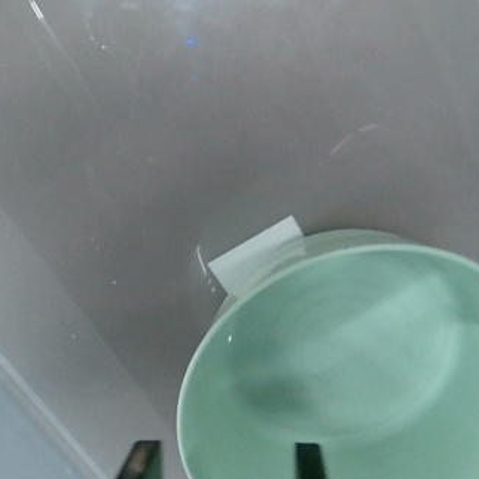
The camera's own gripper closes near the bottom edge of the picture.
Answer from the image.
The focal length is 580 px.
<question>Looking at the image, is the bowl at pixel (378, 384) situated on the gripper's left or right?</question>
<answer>right</answer>
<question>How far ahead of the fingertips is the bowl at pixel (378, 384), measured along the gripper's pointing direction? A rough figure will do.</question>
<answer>6 centimetres</answer>
